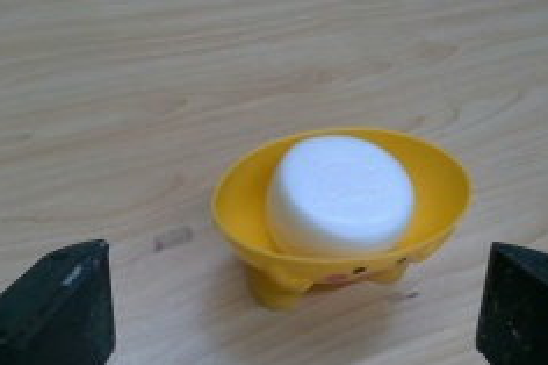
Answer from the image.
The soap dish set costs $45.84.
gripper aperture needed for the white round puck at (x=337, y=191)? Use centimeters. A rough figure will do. About 6 centimetres.
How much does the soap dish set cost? $45.84
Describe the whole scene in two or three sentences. A light wood-grain surface fills the background. On it stands a small oval dish with stubby feet, and a smooth, rounded item that looks like a bar of soap rests inside. Two dark gripper fingers reach in from the lower left and lower right.
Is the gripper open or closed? It is open.
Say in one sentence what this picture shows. A yellow dish with small feet and a face on its side holds a round white object on a wooden-looking table, with dark gripper fingers at the edges.
